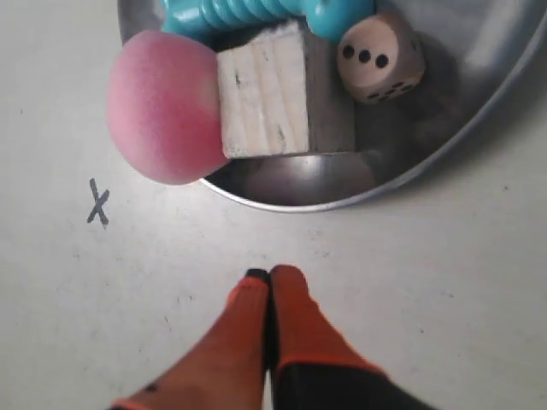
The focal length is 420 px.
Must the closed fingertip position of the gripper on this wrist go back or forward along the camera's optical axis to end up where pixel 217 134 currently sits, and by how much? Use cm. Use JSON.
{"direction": "forward", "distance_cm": 8.8}

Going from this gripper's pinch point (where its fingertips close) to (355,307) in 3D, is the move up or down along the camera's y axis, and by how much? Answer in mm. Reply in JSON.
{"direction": "down", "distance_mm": 34}

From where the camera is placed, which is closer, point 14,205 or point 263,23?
point 263,23

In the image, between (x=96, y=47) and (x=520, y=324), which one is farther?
(x=96, y=47)

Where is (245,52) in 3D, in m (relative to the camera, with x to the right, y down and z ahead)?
(-0.012, -0.062, 0.193)

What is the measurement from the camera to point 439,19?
0.623ft

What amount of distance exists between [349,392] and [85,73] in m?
0.361

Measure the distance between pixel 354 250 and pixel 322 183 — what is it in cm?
4.0

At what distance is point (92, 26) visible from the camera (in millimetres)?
345

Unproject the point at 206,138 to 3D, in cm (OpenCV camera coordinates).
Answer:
(-3.2, -2.4, 20.7)

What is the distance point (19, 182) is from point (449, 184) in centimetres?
42.7

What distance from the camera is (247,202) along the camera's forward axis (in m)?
0.245

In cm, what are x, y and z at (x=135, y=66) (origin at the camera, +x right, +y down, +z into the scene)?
(-6.6, -5.8, 20.3)

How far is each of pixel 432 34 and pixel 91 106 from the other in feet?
0.914

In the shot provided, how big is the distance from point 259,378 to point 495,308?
15.9 centimetres

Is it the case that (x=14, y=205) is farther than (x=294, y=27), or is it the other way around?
(x=14, y=205)

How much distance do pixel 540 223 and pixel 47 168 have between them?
40.3 cm

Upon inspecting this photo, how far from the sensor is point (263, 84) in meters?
0.189

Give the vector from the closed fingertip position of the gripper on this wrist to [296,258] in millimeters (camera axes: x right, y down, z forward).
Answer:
(15, 10, 129)

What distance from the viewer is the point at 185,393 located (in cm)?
6.1

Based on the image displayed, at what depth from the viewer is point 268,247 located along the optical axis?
0.853ft

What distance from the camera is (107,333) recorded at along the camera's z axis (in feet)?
1.219

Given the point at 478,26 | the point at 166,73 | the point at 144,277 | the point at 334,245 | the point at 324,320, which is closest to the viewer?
the point at 324,320

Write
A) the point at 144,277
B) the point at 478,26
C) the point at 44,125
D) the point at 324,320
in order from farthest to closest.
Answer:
the point at 44,125
the point at 144,277
the point at 478,26
the point at 324,320

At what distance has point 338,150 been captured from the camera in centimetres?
20.0

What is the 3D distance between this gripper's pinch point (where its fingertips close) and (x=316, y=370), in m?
0.051

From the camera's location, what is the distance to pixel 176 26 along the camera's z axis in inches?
9.66
